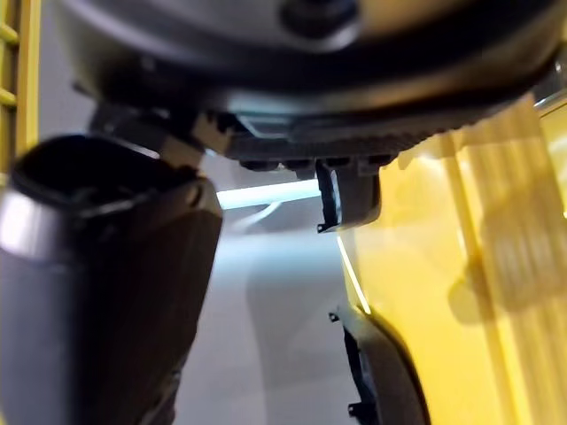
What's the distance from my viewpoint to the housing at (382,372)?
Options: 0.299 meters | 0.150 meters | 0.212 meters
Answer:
0.212 meters
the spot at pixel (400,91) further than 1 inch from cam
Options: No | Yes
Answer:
Yes
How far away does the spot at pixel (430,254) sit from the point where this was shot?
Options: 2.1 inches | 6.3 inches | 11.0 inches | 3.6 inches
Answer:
6.3 inches
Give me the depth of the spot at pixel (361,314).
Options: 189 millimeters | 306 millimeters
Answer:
306 millimeters
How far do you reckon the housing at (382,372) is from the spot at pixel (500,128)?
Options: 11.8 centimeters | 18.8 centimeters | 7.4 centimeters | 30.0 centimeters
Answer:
18.8 centimeters
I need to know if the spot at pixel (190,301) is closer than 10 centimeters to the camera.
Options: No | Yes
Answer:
Yes
